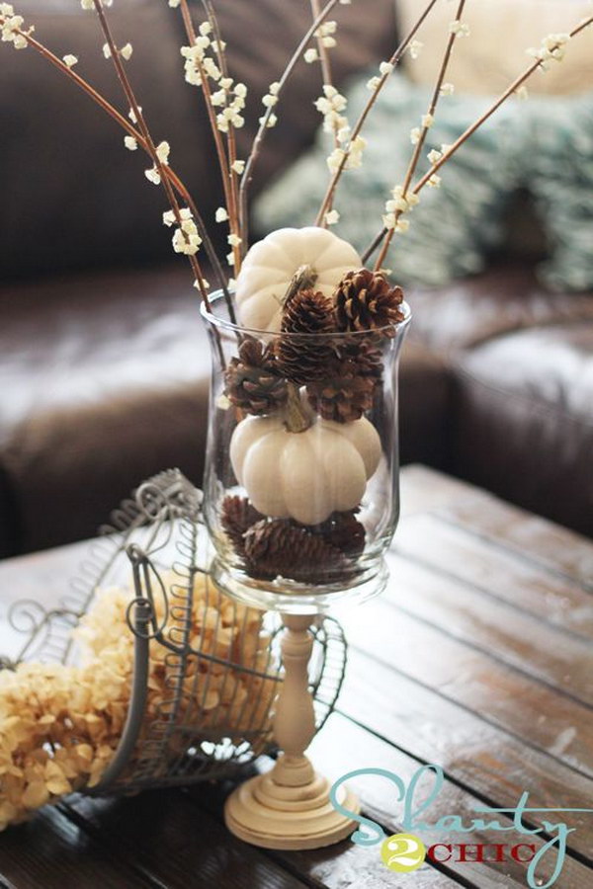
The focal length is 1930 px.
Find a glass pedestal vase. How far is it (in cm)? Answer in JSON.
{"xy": [298, 525], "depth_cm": 133.2}
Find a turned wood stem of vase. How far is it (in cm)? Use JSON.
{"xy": [294, 772], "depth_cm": 144.2}
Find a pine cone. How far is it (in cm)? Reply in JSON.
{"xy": [293, 553], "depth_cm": 133.1}
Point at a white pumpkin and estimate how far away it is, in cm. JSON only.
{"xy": [303, 466], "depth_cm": 131.7}
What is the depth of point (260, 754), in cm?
147.1
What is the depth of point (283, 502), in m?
1.327
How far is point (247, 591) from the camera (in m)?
1.371
